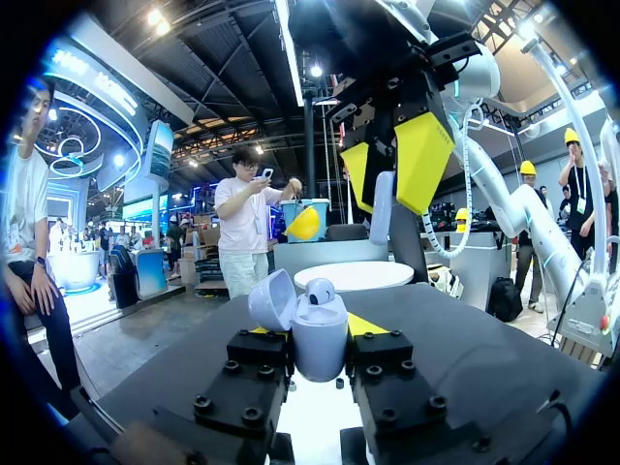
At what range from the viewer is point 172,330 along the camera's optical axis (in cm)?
149.9

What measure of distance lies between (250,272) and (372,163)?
1.278m

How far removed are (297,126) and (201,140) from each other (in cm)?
313.8

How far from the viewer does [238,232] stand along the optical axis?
123.7 centimetres

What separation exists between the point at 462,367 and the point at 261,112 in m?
6.373

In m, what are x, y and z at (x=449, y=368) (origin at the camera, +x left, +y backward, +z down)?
(-0.183, -0.197, 0.184)

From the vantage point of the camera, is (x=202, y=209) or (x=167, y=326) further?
(x=202, y=209)

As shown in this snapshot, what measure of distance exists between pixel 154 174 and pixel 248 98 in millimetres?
3311

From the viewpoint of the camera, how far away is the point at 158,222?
2.692 metres

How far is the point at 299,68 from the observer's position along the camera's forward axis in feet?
7.551

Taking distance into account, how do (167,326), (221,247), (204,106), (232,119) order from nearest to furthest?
(221,247) → (167,326) → (204,106) → (232,119)

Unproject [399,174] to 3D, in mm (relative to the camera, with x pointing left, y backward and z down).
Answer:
(-33, -76, -25)

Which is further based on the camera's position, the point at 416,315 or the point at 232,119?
the point at 232,119

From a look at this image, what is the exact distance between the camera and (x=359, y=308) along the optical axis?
1.626 ft

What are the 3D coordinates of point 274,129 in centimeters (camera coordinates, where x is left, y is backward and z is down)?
(136.6, -551.5, -329.2)

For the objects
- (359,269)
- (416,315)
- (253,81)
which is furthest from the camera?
(253,81)

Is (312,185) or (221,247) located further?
(312,185)

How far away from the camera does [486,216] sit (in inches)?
63.44

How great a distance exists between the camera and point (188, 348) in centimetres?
28.1

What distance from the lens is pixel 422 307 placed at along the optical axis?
44.4 cm

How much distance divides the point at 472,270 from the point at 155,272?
4.045 metres

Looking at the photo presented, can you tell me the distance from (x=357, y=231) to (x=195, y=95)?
5.534m

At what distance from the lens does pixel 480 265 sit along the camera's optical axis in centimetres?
146.8
